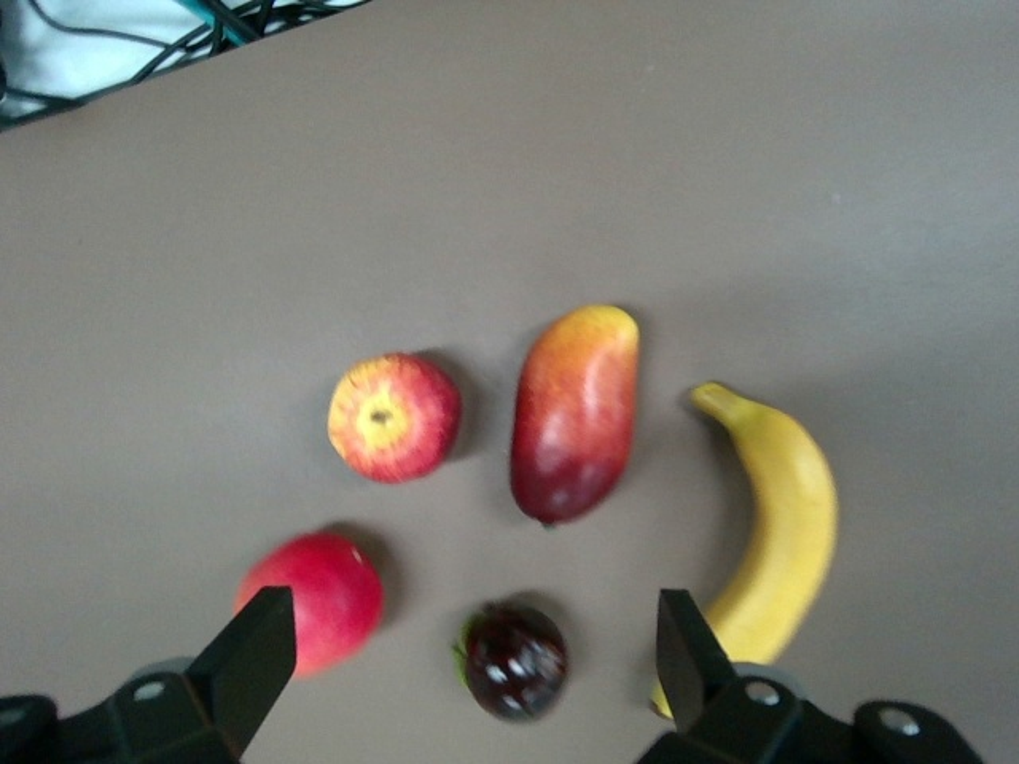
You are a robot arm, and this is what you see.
In the camera view, does sliding the plain red fruit at (319, 602) away from the dark round fruit at (513, 659) mean moving it left or right?
left
Placing a thin print of this photo face down on a lightbox and looking down through the paper, which side would the yellow banana appear on: left or right?
left
In a left-right mirrored copy of the photo, which side of the yellow banana is the dark round fruit at (513, 659) on, left or right?
right
In the camera image, which way does the gripper travel when it goes straight from the red-yellow mango over to the plain red fruit at (319, 602): left or right?
left
